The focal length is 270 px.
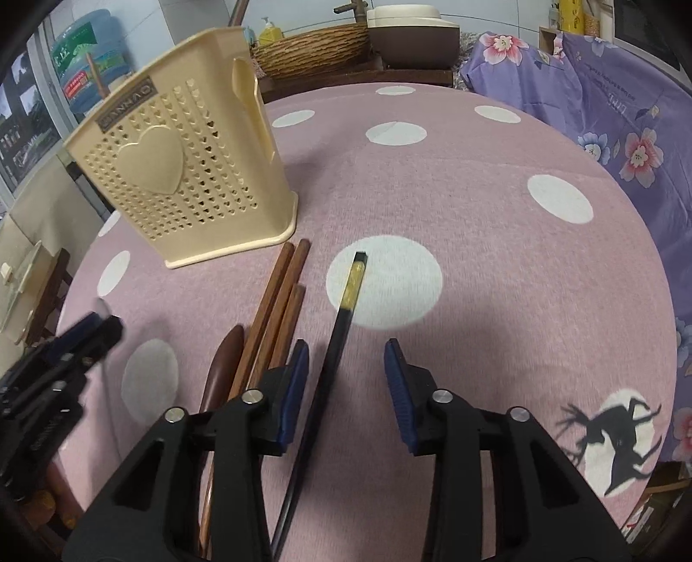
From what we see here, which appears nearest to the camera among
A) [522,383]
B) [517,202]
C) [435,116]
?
[522,383]

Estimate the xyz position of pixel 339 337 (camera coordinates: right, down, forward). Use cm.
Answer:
(-0.4, 3.1, 14.0)

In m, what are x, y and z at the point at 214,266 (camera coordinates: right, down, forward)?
(-0.106, -0.010, 0.196)

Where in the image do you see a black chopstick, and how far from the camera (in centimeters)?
[342, 329], 14.3 centimeters

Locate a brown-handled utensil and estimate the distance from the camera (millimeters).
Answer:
(223, 368), 131 millimeters

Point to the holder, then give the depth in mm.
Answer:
(186, 190), 145 mm

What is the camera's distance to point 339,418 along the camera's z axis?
0.384ft

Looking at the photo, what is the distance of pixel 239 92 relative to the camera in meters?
0.11

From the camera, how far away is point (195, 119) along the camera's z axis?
0.348 feet

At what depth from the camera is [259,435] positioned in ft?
0.21

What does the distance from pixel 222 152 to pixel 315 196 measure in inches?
4.02

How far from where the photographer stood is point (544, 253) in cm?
14.6

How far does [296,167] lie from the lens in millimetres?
257

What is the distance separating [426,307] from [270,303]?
0.09m

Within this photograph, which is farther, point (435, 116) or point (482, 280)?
point (435, 116)

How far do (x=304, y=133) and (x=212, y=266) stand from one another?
8.84 inches

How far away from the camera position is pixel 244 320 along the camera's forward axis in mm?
161

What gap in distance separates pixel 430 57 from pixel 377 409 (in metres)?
0.71

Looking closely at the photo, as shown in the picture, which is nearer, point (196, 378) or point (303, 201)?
point (196, 378)

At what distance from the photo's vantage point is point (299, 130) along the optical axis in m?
0.32

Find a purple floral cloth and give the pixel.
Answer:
(627, 108)
